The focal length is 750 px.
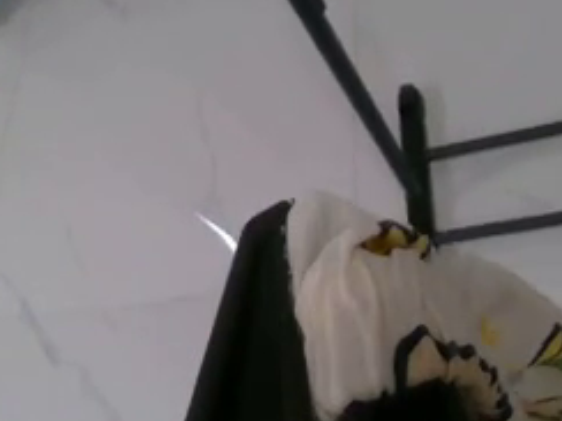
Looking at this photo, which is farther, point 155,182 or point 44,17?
point 44,17

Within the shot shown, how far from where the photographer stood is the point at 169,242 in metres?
1.31

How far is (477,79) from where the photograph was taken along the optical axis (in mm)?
1214

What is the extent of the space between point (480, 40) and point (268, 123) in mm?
377

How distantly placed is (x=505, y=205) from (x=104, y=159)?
760mm

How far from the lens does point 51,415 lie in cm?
124.3

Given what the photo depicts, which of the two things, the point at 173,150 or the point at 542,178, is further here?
the point at 173,150

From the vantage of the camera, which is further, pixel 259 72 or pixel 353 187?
pixel 259 72

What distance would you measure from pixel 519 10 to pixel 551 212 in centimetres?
36.6

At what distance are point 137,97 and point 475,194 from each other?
0.71 meters

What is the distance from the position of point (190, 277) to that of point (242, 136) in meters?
0.27

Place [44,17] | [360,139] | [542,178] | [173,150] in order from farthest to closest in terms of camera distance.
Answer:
1. [44,17]
2. [173,150]
3. [360,139]
4. [542,178]

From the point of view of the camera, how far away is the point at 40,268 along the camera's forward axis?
1401mm

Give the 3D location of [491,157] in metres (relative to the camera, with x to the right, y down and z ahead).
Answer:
(0.314, -0.078, 1.144)

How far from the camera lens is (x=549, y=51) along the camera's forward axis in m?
1.19

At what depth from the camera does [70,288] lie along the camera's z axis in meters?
1.35

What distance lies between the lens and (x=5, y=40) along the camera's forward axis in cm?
172.9

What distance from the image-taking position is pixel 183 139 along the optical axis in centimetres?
139.8

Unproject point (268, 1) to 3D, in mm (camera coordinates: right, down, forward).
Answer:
(-25, -402, 1461)

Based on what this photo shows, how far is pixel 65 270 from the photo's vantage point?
54.04 inches

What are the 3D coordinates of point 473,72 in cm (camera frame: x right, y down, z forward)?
(30.5, -21.9, 122.2)

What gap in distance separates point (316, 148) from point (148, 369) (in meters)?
0.46

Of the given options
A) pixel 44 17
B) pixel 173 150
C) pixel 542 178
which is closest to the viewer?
pixel 542 178
